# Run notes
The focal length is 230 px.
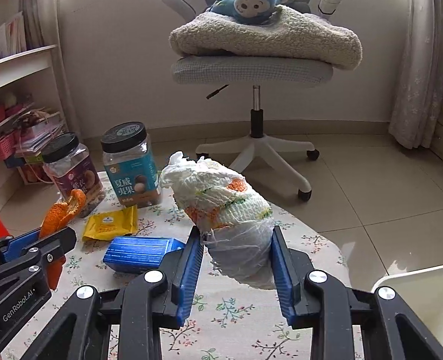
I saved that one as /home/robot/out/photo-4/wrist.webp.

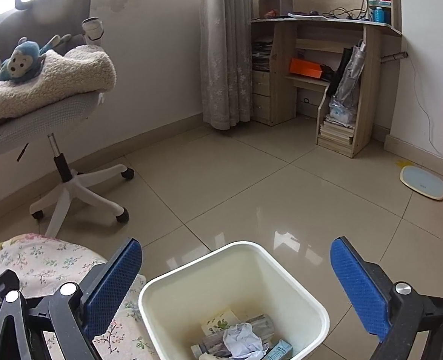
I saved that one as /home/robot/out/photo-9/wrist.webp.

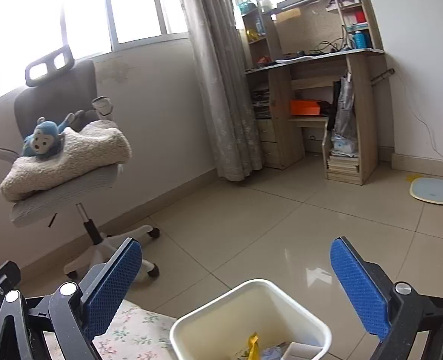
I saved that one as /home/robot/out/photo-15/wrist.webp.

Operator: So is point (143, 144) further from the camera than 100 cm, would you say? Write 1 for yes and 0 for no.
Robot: 1
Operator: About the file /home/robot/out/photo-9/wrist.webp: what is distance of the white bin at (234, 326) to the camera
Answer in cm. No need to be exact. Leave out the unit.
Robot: 40
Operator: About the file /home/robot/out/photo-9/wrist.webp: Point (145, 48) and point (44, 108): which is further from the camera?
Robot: point (145, 48)
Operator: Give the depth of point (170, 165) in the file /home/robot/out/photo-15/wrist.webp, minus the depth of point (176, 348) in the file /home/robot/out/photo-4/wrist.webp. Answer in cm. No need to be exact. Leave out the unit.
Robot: 129
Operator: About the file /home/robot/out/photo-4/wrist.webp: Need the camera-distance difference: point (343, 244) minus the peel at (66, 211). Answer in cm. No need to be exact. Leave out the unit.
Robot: 49
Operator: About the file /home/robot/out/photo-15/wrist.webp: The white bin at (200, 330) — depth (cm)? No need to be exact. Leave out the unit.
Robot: 39
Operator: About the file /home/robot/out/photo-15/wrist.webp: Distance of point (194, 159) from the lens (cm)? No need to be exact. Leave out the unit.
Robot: 162
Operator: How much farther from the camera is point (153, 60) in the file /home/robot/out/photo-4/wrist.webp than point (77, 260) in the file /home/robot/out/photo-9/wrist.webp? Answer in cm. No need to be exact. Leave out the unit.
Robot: 69
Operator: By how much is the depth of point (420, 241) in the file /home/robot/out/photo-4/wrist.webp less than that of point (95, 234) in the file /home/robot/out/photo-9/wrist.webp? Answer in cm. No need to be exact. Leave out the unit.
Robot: 21
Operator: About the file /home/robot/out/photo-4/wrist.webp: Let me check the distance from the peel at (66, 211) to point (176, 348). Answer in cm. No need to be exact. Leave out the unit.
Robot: 21
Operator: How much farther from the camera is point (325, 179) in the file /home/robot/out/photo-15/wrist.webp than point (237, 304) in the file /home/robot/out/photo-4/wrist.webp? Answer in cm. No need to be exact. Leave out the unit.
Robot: 100
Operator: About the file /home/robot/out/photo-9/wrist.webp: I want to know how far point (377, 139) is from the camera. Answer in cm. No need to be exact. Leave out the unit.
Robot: 121
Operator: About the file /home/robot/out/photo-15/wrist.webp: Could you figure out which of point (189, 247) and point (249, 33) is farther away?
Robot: point (249, 33)
